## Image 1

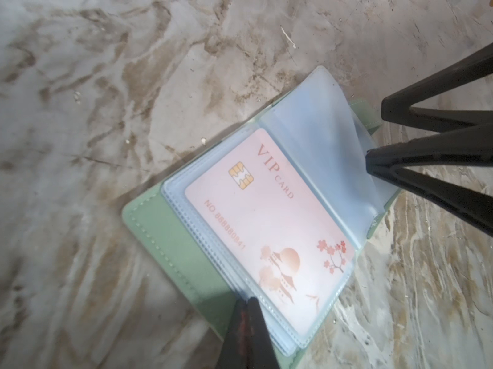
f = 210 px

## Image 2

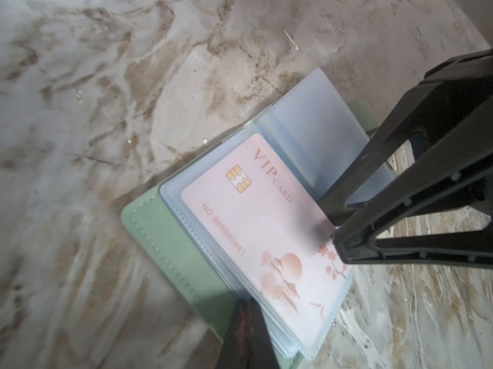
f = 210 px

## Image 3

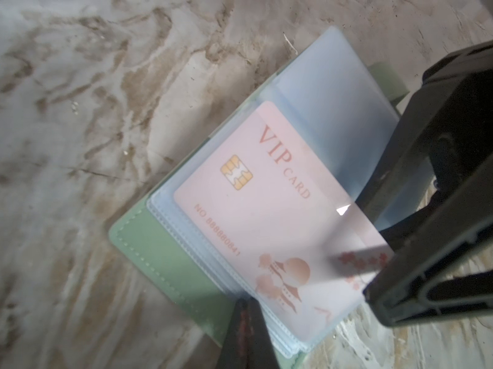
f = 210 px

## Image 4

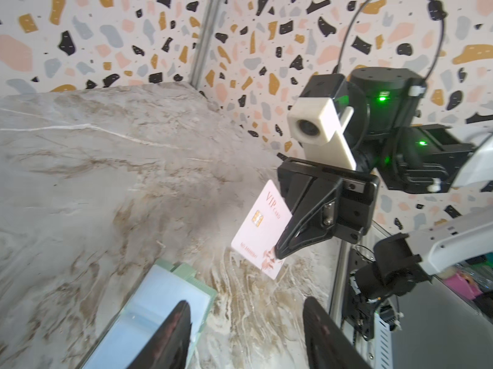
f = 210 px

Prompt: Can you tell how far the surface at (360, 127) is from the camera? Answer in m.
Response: 0.228 meters

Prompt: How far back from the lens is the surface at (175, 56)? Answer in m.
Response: 0.693 meters

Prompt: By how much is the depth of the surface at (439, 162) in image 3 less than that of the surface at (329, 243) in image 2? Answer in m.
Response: 0.021 meters

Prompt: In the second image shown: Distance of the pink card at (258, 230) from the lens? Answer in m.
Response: 0.099 meters

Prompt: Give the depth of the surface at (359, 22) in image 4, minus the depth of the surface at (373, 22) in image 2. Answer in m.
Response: 0.337 meters

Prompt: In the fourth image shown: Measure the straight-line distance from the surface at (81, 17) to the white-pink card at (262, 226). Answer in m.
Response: 0.569 meters

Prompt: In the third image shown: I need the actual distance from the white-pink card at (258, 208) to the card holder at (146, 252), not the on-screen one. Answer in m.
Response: 0.051 meters

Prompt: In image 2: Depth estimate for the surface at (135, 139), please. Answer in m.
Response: 0.101 meters

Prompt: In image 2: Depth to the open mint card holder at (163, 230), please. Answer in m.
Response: 0.089 meters

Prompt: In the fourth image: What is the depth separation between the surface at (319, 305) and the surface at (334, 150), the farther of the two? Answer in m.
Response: 0.114 meters

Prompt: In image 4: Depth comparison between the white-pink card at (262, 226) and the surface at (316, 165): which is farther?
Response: The surface at (316, 165)

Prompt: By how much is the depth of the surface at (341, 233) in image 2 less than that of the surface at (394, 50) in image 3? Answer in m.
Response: 0.128 meters

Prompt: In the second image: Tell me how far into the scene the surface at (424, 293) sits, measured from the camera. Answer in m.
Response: 0.148 meters

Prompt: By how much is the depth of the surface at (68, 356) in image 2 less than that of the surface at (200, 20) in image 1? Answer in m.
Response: 0.064 meters

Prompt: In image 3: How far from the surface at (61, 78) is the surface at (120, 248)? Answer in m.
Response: 0.077 meters

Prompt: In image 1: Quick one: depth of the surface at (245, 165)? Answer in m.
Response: 0.106 meters

